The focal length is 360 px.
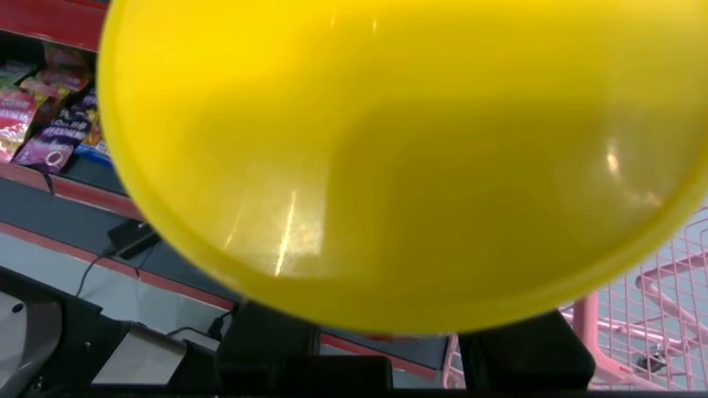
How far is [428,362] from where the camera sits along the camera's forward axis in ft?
3.007

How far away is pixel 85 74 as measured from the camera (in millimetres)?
860

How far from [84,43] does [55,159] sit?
550 millimetres

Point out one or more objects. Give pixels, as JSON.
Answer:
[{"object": "pink cart", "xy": [664, 321]}, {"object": "yellow-lidded can", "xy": [399, 144]}]

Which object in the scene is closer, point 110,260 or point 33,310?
point 33,310

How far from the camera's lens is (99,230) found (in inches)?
43.04

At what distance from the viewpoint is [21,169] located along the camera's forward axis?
0.733m

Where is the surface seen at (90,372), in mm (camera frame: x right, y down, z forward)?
(-191, 126, 264)

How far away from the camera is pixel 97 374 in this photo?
259 millimetres

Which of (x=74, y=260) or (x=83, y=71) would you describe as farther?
(x=74, y=260)

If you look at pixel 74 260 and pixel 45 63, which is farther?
pixel 74 260

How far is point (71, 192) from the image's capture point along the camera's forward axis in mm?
738

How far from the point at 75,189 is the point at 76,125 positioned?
0.149 meters

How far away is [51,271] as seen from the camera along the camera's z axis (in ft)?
3.644

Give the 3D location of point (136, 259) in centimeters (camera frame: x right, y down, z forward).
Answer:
(-62.9, 17.6, 105.9)

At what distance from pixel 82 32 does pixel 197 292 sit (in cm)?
85.2

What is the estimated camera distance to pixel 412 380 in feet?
3.210

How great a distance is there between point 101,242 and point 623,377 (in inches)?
48.99
